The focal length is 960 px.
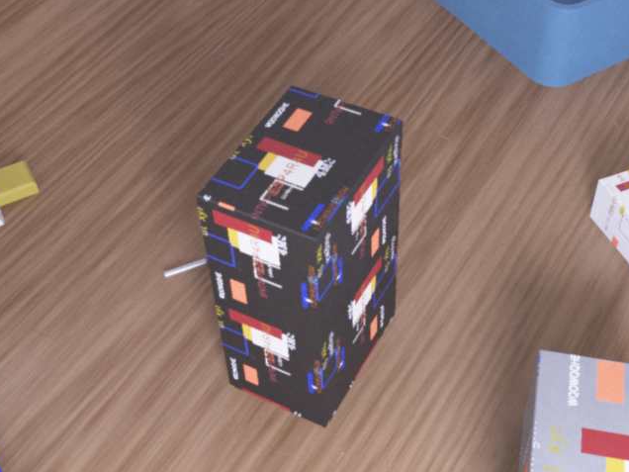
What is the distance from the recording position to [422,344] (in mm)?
610

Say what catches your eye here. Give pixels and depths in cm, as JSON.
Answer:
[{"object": "box", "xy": [305, 249], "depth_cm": 45.8}]

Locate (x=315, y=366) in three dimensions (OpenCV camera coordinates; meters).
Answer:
(0.001, 0.072, 0.528)

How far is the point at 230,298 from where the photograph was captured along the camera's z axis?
0.52 meters

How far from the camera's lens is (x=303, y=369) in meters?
0.54

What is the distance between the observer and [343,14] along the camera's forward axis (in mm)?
859

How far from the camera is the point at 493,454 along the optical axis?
55.6 centimetres

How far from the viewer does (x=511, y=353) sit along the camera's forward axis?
0.60m

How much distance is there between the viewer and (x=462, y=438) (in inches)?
22.19

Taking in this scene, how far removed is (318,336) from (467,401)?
0.416 ft

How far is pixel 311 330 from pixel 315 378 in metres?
0.04

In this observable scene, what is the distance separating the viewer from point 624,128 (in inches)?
29.23

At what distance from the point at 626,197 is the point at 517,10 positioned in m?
0.20

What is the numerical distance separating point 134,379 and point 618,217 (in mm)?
336

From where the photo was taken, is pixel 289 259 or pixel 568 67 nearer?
pixel 289 259

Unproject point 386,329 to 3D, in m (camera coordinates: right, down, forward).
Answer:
(0.046, 0.060, 0.620)
